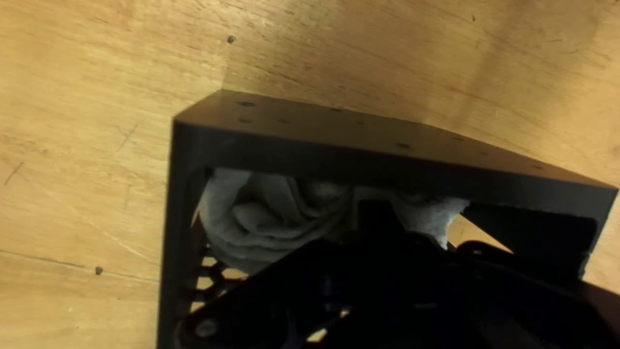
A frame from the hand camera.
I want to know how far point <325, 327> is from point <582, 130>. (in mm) 250 mm
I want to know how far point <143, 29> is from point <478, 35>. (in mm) 201 mm
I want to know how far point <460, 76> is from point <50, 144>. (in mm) 254 mm
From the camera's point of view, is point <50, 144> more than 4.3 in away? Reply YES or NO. YES
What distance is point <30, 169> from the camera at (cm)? 20.9 cm
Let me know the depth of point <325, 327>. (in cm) 11.8 cm
